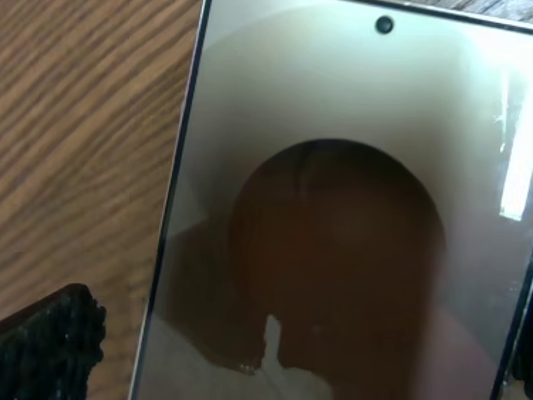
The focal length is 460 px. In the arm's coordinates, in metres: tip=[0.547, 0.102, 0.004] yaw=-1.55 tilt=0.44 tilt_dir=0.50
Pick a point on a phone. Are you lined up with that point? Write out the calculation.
Phone: at (383, 113)
Where the gripper would land: (309, 305)
Offset right in the picture ≈ 0.015 m
Offset up in the picture ≈ 0.040 m
Picture right, in the arm's axes = (cos(yaw), sin(yaw)) = (cos(-1.55), sin(-1.55)) = (0.021, -1.000)
Picture up, in the arm's axes = (-sin(yaw), cos(yaw)) = (1.000, 0.021)
Move = offset right · picture right + offset up · picture up = 0.015 · (0.021, -1.000) + 0.040 · (1.000, 0.021) = (0.040, -0.014) m
Target = tip + move = (0.547, 0.102) + (0.040, -0.014) = (0.587, 0.088) m
Length of the move = √(0.040² + (-0.014)²) = 0.042 m
Lined up (within 0.02 m)? 0.042 ≥ 0.02, so no
